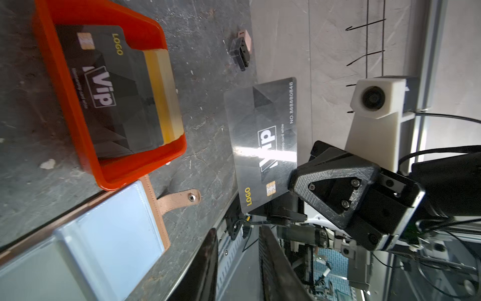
how much the gripper must go left-right, up-down and front-back for touching the black VIP credit card seen at 261,105? (Unit: cm) Positive means right and up and forward.
Answer:
(+1.5, +5.9, +4.4)
